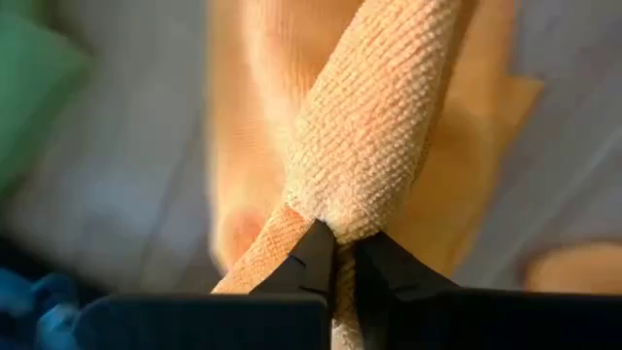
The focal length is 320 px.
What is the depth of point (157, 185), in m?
0.185
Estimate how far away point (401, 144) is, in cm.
8.4
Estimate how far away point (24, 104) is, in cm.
15.6
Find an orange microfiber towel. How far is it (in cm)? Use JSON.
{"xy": [344, 76], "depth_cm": 8.7}
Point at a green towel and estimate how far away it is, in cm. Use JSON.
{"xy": [44, 63], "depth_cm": 15.2}
